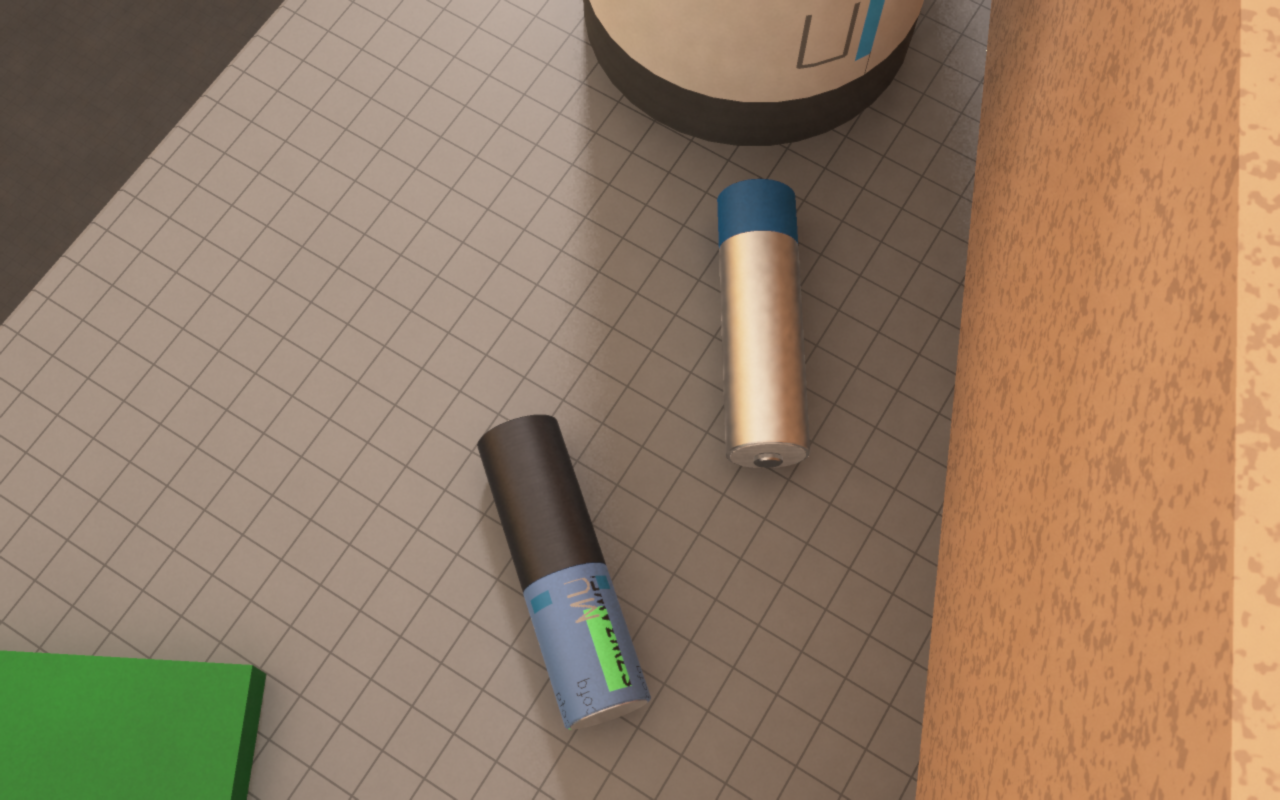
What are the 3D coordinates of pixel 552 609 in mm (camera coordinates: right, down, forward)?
(-14, 33, 208)

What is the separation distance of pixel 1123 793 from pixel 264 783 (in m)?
0.14

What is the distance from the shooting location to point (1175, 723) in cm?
10.8

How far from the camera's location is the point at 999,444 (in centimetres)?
19.1

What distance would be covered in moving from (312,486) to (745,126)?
0.10 m

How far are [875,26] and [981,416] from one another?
0.235ft

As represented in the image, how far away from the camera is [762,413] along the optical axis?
21.9 centimetres

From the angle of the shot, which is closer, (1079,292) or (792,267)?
(1079,292)

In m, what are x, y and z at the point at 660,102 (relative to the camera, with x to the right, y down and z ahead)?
(0.004, -0.056, 0.249)

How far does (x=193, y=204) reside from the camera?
24.9cm

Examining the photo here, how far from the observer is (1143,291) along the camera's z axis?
0.14m

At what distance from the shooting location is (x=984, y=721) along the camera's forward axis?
17.3 centimetres

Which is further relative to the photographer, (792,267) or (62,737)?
(792,267)

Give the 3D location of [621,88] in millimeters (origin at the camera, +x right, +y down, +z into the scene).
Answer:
(-4, -61, 256)

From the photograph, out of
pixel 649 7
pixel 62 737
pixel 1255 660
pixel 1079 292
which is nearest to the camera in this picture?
pixel 1255 660

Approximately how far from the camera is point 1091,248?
0.519 feet

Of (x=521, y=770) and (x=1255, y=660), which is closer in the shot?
(x=1255, y=660)

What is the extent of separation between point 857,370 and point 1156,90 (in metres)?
0.10

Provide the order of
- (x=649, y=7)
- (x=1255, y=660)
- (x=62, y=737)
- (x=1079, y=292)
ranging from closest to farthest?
1. (x=1255, y=660)
2. (x=1079, y=292)
3. (x=62, y=737)
4. (x=649, y=7)

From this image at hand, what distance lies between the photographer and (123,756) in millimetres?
204

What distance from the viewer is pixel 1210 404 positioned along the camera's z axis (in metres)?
0.11

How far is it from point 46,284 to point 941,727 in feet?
0.58

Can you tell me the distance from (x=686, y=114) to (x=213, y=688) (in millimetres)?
131
